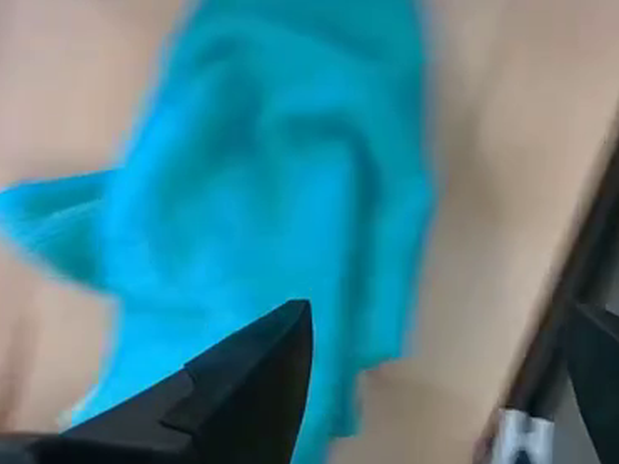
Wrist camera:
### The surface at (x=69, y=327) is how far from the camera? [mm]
It's roughly 238 millimetres from the lens.

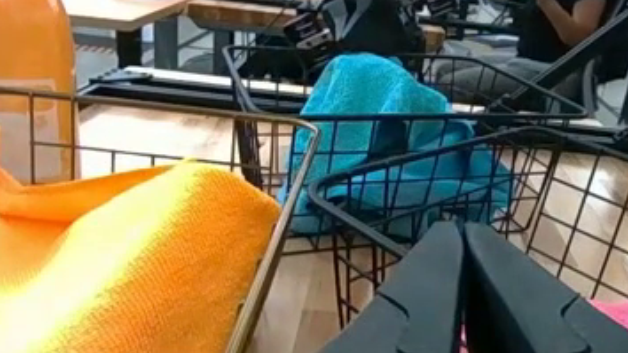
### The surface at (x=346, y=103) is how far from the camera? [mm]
It's roughly 474 millimetres from the lens.

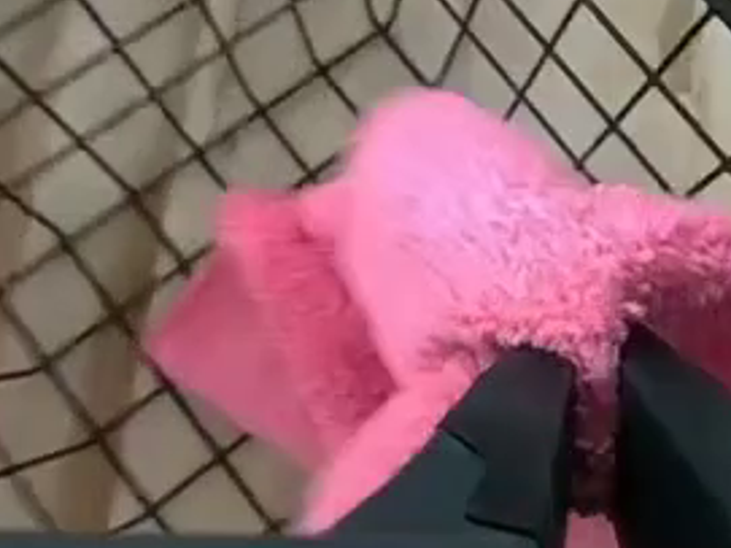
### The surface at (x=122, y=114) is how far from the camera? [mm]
It's roughly 310 millimetres from the lens.

